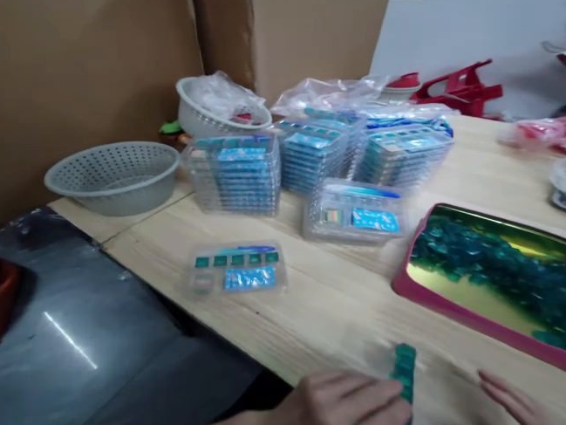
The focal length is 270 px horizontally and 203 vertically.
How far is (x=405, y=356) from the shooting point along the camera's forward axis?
356 mm

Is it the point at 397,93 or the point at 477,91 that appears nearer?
the point at 397,93

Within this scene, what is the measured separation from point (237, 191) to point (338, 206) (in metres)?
0.181

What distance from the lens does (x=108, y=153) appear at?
58.1 cm

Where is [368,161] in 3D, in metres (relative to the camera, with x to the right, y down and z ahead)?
(0.170, -0.136, 0.535)

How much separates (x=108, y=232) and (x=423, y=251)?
0.574 metres

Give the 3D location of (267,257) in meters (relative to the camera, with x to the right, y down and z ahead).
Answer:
(-0.027, 0.094, 0.471)

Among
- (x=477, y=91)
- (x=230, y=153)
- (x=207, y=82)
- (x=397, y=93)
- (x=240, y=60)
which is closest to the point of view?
(x=230, y=153)

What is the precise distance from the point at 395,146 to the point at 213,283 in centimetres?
43.5

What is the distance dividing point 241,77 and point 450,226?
0.666 metres

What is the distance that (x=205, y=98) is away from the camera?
50.1 centimetres

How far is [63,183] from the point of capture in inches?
20.15

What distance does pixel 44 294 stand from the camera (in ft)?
3.916

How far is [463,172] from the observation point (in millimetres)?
740

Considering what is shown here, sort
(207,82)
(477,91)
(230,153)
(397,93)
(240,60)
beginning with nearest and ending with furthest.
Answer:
(230,153) < (207,82) < (240,60) < (397,93) < (477,91)

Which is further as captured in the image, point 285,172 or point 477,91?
point 477,91

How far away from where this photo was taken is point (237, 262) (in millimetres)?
461

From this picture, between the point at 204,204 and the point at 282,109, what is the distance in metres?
0.428

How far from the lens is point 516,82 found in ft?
5.489

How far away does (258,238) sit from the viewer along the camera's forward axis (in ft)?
1.679

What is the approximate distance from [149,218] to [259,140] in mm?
311

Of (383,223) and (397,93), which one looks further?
(397,93)

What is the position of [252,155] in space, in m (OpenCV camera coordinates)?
(-0.050, -0.122, 0.423)
